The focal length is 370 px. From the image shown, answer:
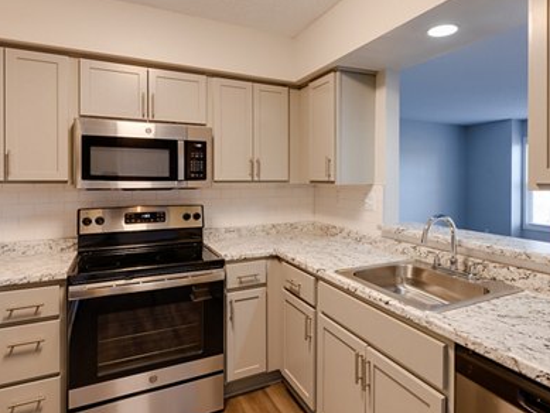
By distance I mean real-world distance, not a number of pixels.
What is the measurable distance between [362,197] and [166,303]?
148 centimetres

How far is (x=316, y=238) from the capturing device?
2.90 meters

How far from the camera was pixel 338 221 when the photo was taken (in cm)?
291

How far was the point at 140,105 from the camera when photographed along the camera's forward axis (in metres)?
2.40

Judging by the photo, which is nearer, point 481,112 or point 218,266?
point 218,266

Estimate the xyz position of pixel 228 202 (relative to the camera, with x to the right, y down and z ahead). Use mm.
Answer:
(-354, -34, 2958)

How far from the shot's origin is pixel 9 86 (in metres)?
2.16

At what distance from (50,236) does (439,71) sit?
3.49 m

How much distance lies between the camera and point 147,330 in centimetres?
210

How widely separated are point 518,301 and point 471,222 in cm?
651

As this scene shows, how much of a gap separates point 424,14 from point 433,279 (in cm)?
130

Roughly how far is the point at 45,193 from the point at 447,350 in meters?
2.48

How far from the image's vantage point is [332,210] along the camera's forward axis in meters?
2.99

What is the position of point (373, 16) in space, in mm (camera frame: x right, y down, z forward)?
(537, -1023, 1872)

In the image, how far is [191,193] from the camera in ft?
9.22

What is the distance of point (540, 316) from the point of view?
121 centimetres

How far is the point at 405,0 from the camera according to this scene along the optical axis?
165 centimetres

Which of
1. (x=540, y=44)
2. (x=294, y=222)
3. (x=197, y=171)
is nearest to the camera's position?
(x=540, y=44)

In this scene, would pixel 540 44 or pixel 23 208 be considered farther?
pixel 23 208

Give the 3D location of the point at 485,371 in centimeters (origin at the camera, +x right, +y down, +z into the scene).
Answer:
(62, 48, 104)

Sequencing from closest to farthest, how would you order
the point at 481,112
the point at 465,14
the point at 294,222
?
the point at 465,14 → the point at 294,222 → the point at 481,112

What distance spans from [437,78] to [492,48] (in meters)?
0.93

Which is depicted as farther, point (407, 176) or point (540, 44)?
point (407, 176)
